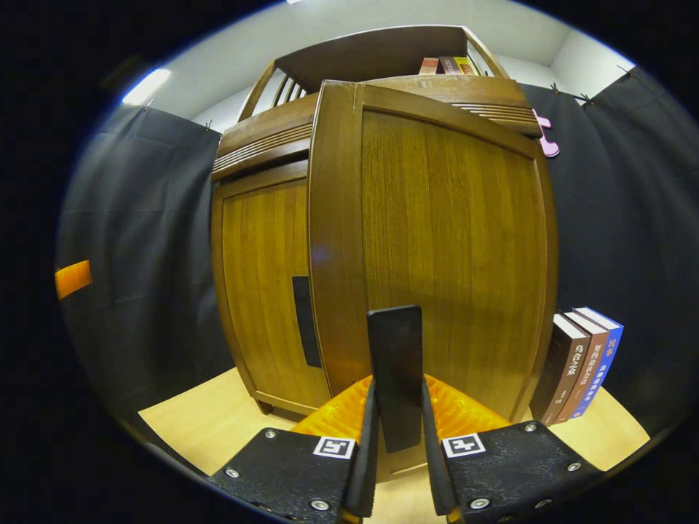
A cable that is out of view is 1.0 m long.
Looking at this photo, what's the depth of the surface at column 419, row 179? In centimeters, please. Number only.
15.4

How far off is the surface at column 247, row 195 from whoever took this picture? In centimeters, please. Number only.
36.7

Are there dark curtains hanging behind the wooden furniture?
Yes, black ones

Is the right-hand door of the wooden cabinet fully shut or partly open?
Partly open

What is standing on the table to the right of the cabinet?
A row of thick books

Is the shoe cabinet at column 266, row 276 further away from the camera than the door at column 433, row 247?
yes

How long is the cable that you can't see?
1.0 m

